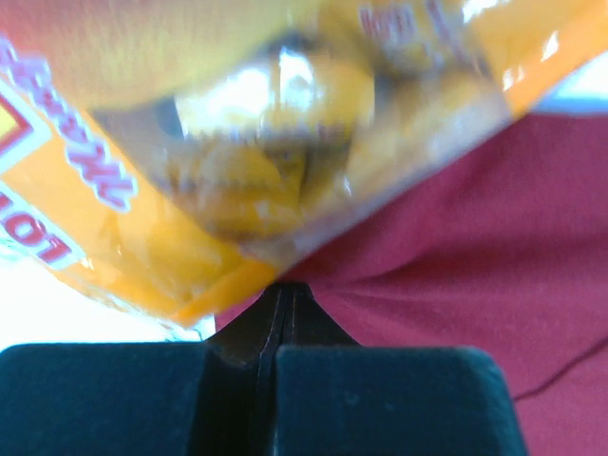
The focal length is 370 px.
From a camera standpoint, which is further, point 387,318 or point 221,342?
point 387,318

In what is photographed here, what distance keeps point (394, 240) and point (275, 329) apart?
0.264 feet

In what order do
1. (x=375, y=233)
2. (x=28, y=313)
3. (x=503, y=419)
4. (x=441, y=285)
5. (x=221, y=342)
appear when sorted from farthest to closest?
(x=28, y=313), (x=441, y=285), (x=375, y=233), (x=221, y=342), (x=503, y=419)

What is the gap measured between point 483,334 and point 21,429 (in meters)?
0.189

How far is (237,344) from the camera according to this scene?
0.078 meters

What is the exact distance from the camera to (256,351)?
2.81 inches

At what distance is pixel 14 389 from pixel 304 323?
6.4cm

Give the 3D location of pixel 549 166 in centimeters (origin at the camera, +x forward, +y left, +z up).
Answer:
(13.5, -8.9, 2.4)

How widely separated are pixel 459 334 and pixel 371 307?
0.155 ft

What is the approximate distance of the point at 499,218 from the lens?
15.1cm

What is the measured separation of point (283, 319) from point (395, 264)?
7.9 cm

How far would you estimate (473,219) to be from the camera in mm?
152

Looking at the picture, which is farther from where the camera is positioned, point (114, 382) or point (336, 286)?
point (336, 286)

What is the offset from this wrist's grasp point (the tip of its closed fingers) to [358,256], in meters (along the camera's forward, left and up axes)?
(0.004, -0.028, 0.009)

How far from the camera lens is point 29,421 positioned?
0.030 metres

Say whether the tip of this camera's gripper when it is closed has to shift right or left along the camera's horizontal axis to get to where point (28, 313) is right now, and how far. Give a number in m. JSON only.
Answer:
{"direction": "left", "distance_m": 0.143}

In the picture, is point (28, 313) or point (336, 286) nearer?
point (336, 286)

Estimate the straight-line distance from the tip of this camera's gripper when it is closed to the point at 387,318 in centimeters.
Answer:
5.7

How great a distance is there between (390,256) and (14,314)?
0.663 ft

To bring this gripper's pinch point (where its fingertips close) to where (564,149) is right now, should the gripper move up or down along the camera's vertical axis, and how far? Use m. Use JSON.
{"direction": "up", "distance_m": 0.048}

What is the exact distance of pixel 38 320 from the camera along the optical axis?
19.9 centimetres

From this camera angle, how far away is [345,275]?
0.521 ft

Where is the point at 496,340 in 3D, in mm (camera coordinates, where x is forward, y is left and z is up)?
(182, -93, -53)

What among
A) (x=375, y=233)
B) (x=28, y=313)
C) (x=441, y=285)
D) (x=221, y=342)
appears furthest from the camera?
(x=28, y=313)

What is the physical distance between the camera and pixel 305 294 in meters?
0.115

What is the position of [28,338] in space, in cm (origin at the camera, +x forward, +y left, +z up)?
(20.7, 15.6, -6.0)

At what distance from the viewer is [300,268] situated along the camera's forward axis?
151 millimetres
